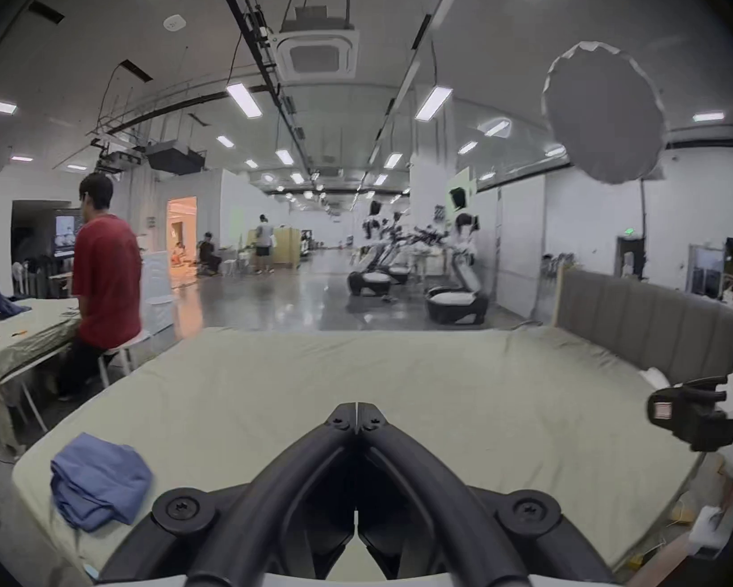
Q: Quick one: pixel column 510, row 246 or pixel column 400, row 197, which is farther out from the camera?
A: pixel column 400, row 197
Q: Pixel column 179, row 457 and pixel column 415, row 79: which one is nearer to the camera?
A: pixel column 179, row 457
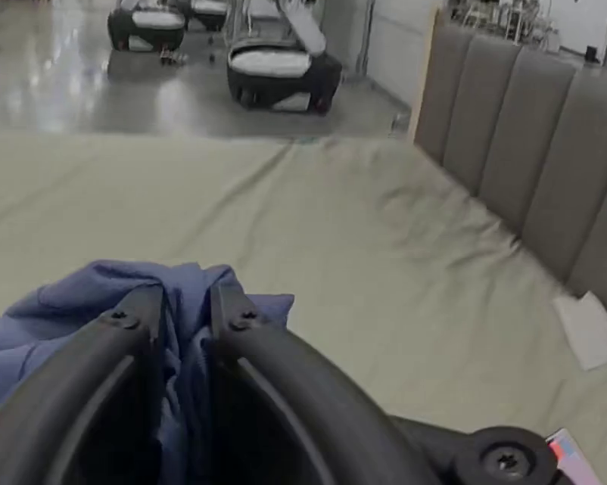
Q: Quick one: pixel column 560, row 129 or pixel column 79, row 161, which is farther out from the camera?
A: pixel column 79, row 161
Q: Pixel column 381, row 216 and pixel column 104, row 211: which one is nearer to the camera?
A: pixel column 104, row 211
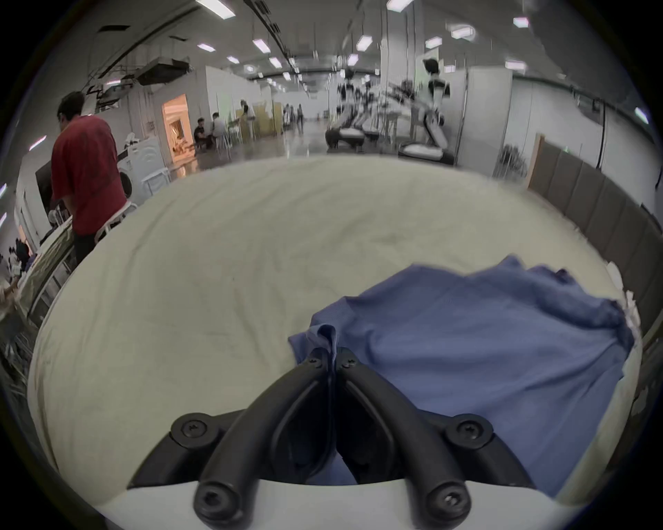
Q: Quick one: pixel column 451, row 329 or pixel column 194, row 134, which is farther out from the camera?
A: pixel column 194, row 134
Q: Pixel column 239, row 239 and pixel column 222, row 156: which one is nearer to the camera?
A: pixel column 239, row 239
